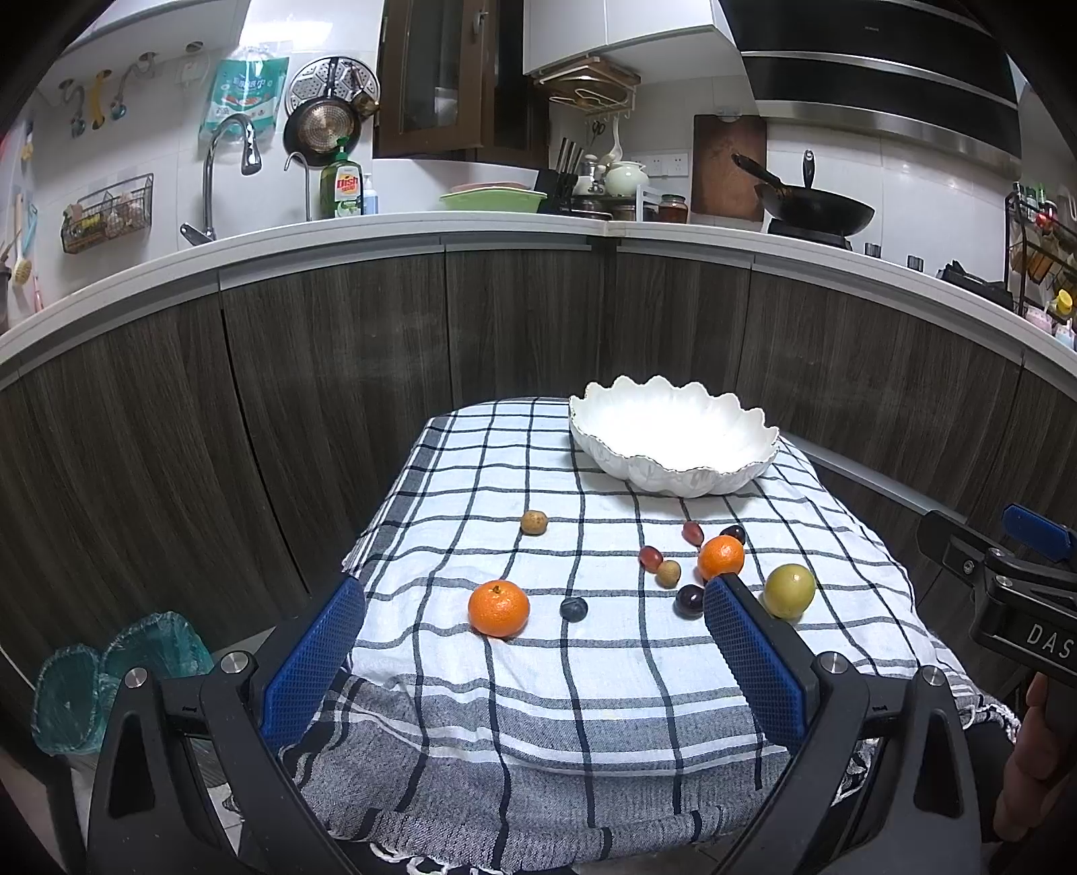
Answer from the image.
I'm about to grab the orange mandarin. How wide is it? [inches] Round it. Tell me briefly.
Around 2 in, I'd say.
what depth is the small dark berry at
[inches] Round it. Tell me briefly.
It's about 12 in away.
